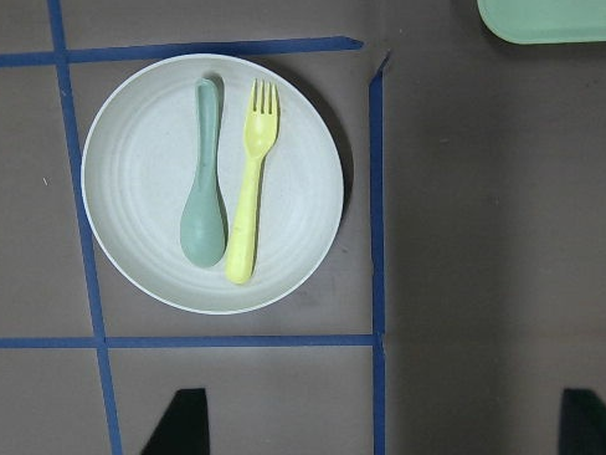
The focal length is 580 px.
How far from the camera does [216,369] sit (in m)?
0.51

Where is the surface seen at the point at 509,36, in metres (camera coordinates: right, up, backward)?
(0.147, 0.136, -0.403)

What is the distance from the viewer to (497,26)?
40.7 centimetres

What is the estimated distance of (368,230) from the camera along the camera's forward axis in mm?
461

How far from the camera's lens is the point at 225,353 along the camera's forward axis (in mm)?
501

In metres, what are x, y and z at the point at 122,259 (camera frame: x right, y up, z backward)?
(-0.146, -0.026, -0.472)

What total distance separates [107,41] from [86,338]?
250mm

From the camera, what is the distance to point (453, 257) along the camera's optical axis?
0.46 meters

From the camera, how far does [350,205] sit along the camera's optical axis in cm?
45.8

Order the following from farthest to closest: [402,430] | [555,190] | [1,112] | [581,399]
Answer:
[402,430]
[1,112]
[555,190]
[581,399]

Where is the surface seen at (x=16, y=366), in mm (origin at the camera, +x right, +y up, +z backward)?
(-254, -123, -522)

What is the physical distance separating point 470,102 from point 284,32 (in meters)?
0.15

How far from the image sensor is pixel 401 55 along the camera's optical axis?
42.3 cm

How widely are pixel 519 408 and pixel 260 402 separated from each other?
22.2cm

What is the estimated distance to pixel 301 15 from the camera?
424mm

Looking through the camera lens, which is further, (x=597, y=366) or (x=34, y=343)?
(x=34, y=343)

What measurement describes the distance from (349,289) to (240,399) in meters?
0.14

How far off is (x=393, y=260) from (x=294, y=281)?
0.266 ft

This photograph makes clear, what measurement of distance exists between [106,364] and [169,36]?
28.4 centimetres

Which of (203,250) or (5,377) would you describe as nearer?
(203,250)

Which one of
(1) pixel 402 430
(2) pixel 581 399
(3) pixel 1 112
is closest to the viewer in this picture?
(2) pixel 581 399

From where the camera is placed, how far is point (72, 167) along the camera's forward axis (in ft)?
1.55

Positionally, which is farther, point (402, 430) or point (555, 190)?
point (402, 430)
